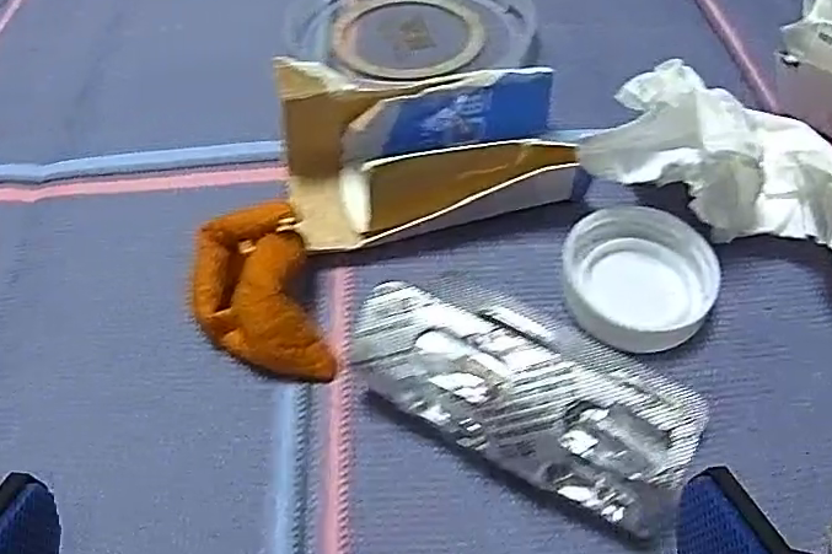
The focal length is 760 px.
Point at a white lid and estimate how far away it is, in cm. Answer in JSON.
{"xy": [640, 280], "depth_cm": 18.1}
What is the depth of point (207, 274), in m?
0.182
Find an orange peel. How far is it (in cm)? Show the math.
Pixel: (252, 306)
Opposite edges: (229, 212), (277, 377)
Size in the image = √((277 - 229)² + (377 - 212)²) = 172 px
True size ≈ 4.2 cm
Depth = focal length · true size / size in the image = 760 · 4.2 / 172 = 18.6 cm
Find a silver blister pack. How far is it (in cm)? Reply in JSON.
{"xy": [521, 404], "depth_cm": 14.5}
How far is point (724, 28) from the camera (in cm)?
26.2
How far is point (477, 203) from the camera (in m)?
0.193
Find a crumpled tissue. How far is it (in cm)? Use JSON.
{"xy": [749, 171], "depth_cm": 17.3}
